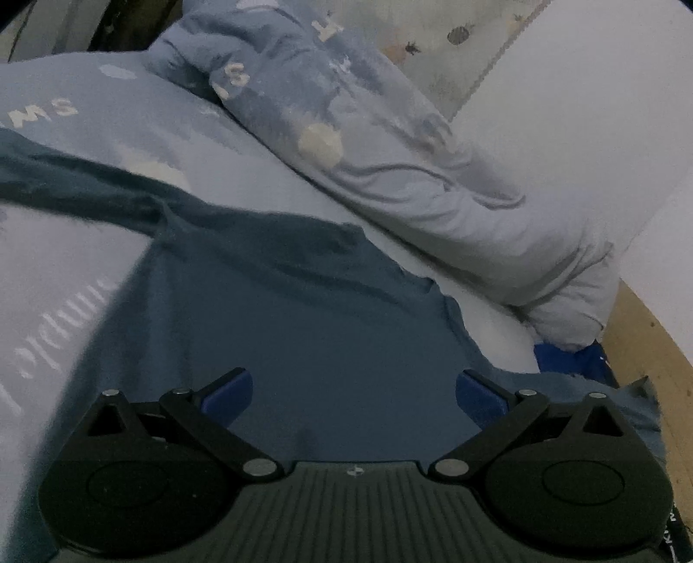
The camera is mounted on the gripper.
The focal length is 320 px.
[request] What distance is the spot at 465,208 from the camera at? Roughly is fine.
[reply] 58 centimetres
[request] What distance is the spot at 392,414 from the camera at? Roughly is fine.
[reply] 26 centimetres
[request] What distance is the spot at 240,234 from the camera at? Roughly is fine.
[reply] 28 centimetres
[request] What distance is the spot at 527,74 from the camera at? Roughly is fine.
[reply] 84 centimetres
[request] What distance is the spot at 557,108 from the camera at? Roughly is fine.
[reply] 89 centimetres
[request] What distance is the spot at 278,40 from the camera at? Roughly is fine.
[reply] 45 centimetres
